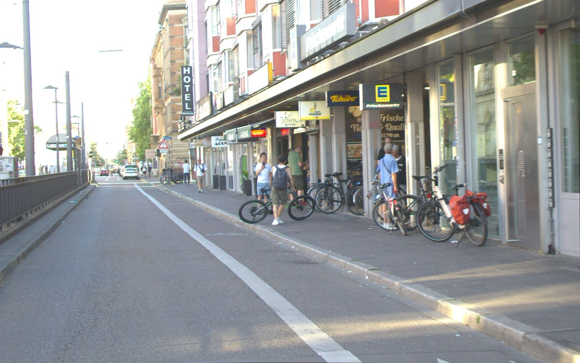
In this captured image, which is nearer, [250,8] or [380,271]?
[380,271]

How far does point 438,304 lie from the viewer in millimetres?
10532

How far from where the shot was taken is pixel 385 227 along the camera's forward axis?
753 inches

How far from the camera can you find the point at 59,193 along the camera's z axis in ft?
111

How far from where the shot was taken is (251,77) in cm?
4169

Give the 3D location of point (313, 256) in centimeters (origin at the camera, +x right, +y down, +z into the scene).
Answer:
(42, 130, 1722)

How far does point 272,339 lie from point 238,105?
33.1 meters

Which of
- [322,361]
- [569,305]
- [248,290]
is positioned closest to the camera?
[322,361]

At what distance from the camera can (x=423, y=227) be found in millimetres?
16282

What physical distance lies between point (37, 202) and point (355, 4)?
29.3 ft

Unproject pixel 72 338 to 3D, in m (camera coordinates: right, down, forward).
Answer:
(-1.93, 1.43, 9.29)

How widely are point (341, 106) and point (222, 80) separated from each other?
31.5 m

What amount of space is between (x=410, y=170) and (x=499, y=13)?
381 inches

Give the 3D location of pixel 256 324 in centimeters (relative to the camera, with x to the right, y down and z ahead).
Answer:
(-31, 142, 1012)

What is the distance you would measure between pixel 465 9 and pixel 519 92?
1846 millimetres

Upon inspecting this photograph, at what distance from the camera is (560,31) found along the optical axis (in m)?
13.3

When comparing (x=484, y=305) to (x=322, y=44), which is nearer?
(x=484, y=305)

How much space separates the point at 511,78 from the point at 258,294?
5434 millimetres

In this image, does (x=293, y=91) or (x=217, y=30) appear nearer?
(x=293, y=91)

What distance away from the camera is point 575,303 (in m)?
9.85

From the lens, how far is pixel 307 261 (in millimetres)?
16133

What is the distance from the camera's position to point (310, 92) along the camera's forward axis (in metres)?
26.0

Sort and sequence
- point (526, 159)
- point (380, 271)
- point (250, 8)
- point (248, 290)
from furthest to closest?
point (250, 8) > point (526, 159) > point (380, 271) > point (248, 290)
